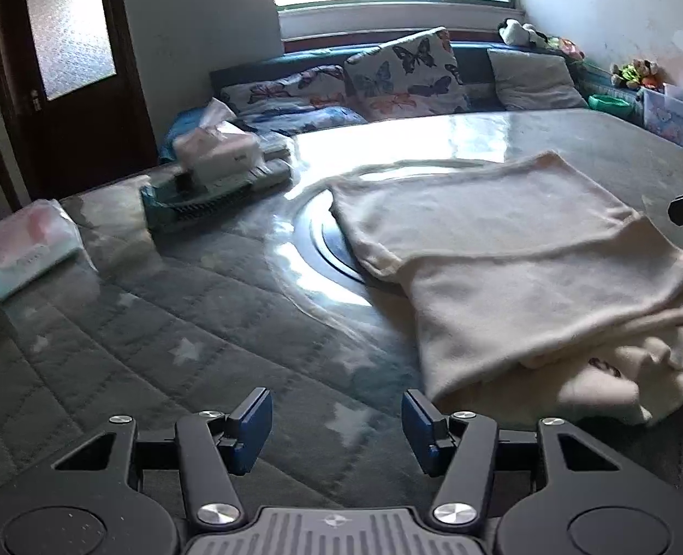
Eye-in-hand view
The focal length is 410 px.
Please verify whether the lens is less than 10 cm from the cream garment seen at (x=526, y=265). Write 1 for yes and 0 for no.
0

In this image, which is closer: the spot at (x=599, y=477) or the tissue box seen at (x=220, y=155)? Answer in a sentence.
Of the spot at (x=599, y=477) and the tissue box seen at (x=220, y=155), nearest the camera position is the spot at (x=599, y=477).

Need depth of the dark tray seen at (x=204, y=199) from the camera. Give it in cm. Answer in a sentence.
The range from the camera to the dark tray seen at (x=204, y=199) is 41 cm.

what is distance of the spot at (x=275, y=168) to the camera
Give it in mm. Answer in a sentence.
The range from the camera to the spot at (x=275, y=168) is 463 mm.

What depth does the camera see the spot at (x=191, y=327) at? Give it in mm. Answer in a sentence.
Measured from the camera, the spot at (x=191, y=327) is 270 mm away.

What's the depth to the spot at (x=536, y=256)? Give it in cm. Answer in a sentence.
In camera coordinates, the spot at (x=536, y=256) has a depth of 27 cm.

